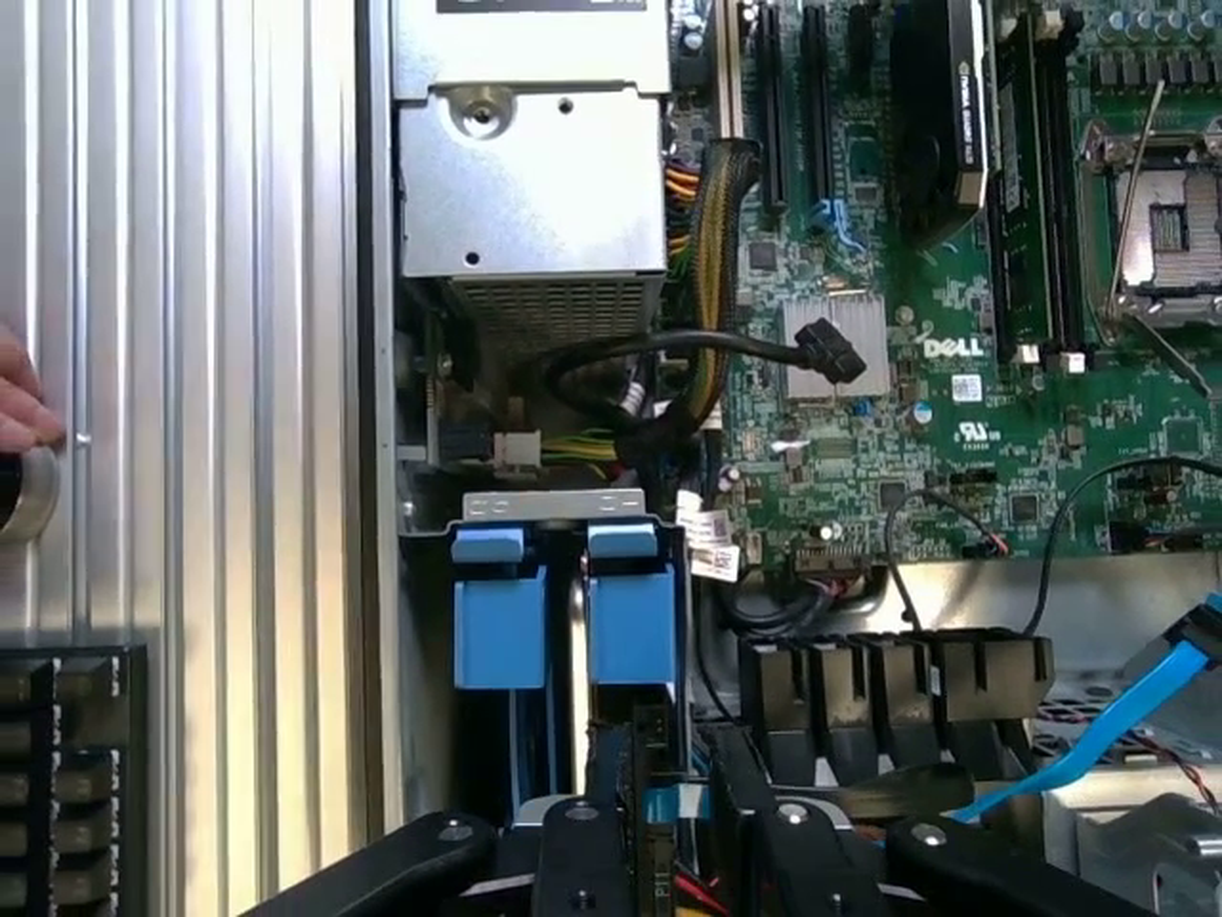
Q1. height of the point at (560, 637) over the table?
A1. It's 0.149m up.

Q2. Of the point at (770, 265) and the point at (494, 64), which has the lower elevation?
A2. It's the point at (770, 265).

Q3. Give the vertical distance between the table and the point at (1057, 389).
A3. It's 0.016m up.

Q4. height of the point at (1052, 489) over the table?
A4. It's 0.015m up.

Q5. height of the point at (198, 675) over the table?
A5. Its height is 0.000m.

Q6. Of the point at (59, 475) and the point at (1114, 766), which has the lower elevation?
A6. The point at (59, 475) is lower.

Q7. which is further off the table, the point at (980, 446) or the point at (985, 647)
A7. It's the point at (985, 647).

